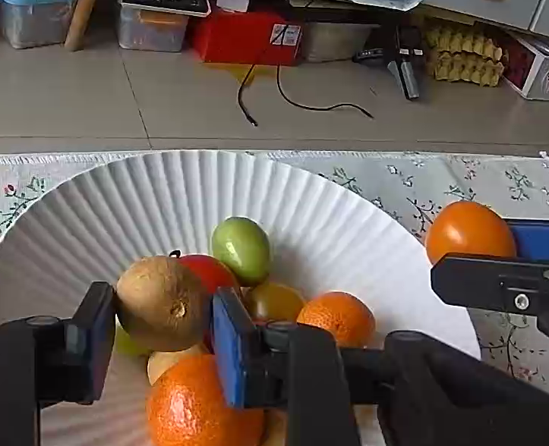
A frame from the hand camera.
Q: whats closer to the camera the white fluted plate at (102, 204) or point (22, 146)
A: the white fluted plate at (102, 204)
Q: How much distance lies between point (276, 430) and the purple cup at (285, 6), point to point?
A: no purple cup in this image
Q: So how far away from us is point (390, 139) in this picture?
A: 114.7 cm
Q: 10 cm — is the brown kiwi closer than that to the camera?
A: no
